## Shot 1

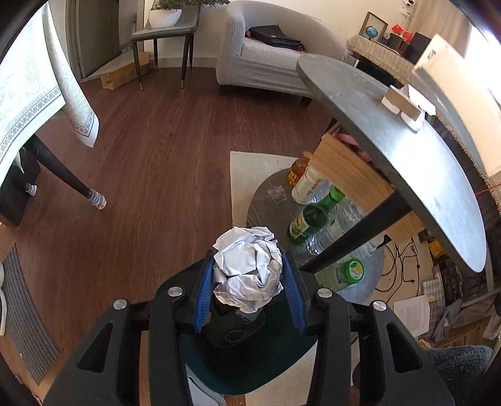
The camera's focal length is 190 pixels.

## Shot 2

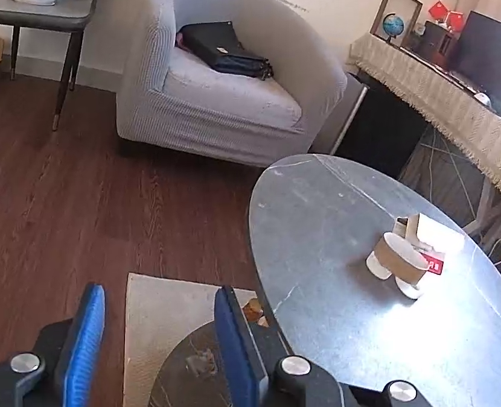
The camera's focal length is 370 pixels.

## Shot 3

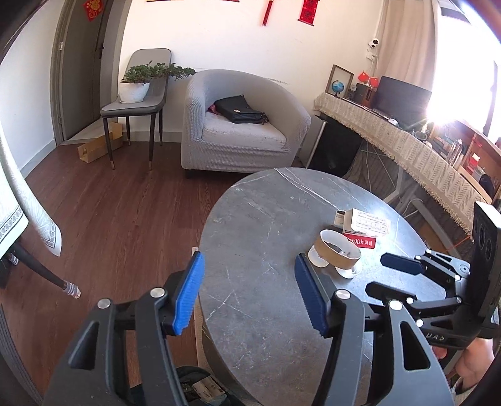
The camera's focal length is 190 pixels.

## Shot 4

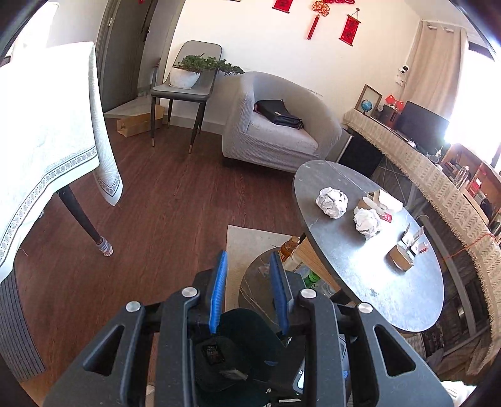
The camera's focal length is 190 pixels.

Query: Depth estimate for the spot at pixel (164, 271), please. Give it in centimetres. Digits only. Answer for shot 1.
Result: 51.1
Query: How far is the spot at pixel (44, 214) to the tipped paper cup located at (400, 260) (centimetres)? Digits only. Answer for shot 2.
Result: 88.2
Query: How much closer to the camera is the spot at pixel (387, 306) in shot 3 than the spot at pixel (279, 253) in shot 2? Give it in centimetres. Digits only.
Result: 25.5
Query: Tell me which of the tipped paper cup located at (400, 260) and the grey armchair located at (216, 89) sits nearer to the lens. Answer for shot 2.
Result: tipped paper cup
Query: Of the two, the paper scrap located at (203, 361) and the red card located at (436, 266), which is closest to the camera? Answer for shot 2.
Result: red card
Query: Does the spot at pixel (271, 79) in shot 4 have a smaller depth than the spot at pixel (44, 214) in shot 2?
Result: nope
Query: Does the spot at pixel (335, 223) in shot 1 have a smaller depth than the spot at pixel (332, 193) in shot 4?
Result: nope
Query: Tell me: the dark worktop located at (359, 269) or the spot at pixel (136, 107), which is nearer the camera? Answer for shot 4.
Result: dark worktop located at (359, 269)
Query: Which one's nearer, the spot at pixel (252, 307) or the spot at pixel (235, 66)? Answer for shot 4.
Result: spot at pixel (252, 307)
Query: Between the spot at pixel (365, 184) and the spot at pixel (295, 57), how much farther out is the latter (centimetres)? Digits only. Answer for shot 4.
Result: 73.2
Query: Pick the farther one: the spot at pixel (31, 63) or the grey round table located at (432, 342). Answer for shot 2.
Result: spot at pixel (31, 63)
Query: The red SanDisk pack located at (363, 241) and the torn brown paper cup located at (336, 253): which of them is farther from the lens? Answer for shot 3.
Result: red SanDisk pack
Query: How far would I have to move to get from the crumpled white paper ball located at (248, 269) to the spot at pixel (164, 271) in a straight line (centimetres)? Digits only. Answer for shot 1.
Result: 50.4
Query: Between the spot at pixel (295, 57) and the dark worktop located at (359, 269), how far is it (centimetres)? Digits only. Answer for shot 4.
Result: 168.1
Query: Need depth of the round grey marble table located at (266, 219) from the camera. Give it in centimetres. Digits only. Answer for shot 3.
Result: 26.3
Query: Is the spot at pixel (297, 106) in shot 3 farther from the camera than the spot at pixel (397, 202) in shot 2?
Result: yep
